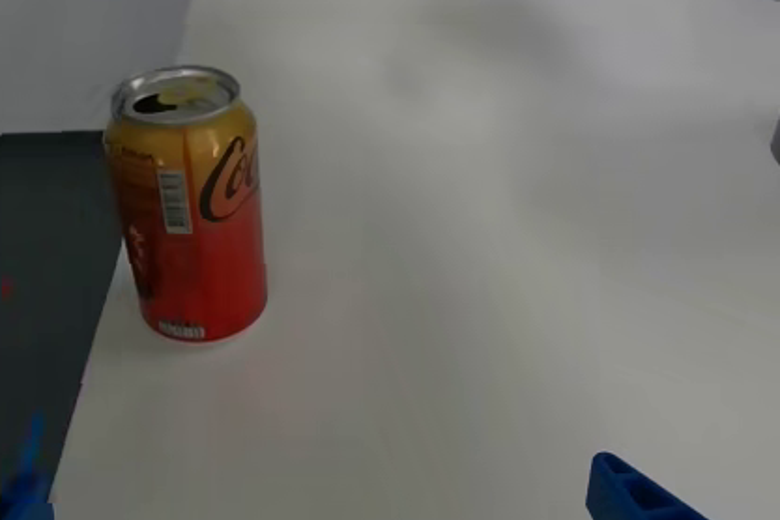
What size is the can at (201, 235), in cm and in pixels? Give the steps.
Actual span ≈ 12.5 cm
Edges: (166, 71), (223, 338)
Span in pixels = √((223 - 166)² + (338 - 71)²) = 273 px
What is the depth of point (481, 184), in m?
0.48
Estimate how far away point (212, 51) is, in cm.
63.9
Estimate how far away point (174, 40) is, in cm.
187.8
